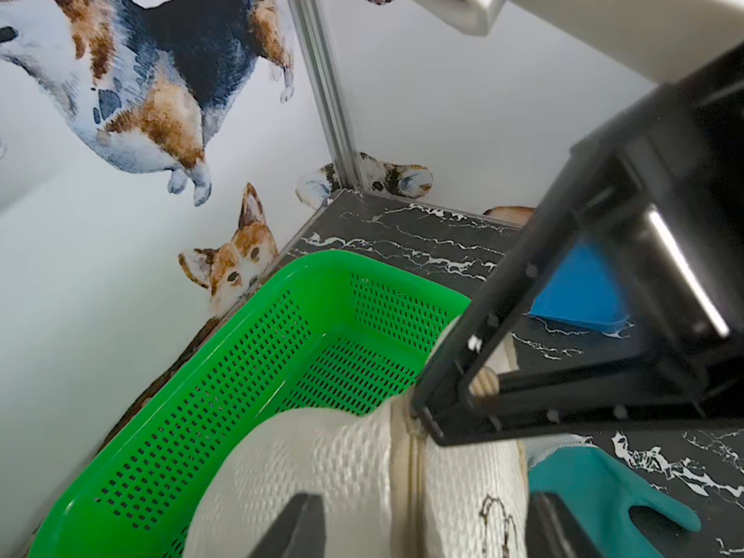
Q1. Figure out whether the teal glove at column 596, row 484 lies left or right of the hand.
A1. right

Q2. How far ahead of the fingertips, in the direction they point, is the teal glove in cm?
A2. 22.5

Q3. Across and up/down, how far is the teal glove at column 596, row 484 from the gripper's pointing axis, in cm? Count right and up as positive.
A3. (15.3, -27.5)

